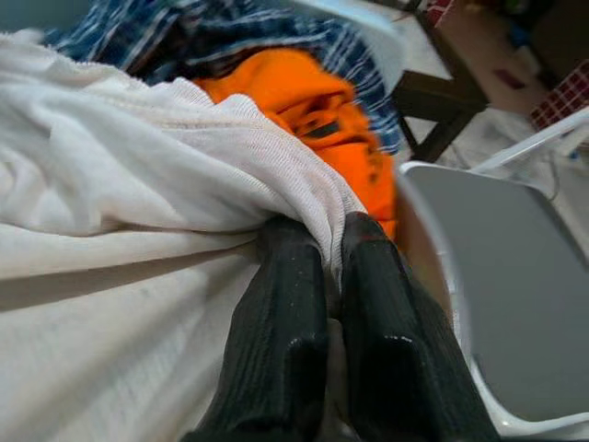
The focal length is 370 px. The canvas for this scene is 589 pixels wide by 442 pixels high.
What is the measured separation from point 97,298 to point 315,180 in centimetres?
6.0

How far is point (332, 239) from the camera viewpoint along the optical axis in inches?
3.34

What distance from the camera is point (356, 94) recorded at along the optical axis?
289 mm

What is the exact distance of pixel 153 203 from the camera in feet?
0.31

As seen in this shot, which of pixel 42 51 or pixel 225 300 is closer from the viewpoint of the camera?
pixel 225 300

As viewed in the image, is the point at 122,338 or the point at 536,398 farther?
the point at 536,398

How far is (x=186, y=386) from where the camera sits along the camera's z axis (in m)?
0.08

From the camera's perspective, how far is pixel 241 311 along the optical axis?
0.217 feet

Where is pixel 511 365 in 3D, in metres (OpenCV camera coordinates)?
(0.255, 0.174, 0.433)

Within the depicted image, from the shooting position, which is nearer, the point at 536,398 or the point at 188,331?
the point at 188,331

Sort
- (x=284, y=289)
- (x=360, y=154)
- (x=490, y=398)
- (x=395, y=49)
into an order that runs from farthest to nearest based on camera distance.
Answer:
1. (x=490, y=398)
2. (x=395, y=49)
3. (x=360, y=154)
4. (x=284, y=289)

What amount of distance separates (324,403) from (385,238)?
34 millimetres

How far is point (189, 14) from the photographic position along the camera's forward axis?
0.19 m

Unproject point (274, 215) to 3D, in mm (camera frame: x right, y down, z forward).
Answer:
(-5, -1, 93)

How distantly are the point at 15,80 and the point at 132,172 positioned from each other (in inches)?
2.48

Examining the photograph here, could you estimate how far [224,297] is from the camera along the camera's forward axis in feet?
0.33

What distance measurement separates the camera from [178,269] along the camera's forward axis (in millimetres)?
99

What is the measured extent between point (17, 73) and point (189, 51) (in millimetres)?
102

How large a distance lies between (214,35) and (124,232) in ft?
0.52

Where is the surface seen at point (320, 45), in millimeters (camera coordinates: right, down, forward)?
(18, -119, 255)

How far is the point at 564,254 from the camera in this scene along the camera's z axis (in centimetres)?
61.4

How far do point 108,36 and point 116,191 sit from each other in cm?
12.3

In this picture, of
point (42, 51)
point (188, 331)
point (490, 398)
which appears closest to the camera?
point (188, 331)
